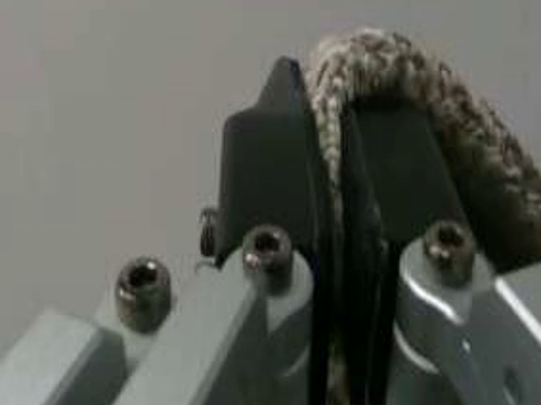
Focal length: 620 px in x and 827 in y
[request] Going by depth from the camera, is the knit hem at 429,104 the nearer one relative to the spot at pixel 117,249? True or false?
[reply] True.
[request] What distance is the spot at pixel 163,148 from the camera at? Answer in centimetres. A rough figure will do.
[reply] 67
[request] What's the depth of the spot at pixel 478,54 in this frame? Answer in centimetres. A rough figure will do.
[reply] 66
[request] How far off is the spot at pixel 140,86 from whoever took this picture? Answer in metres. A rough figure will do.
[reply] 0.67
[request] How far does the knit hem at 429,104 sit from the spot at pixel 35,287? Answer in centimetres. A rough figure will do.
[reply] 65
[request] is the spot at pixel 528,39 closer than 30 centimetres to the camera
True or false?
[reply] False.
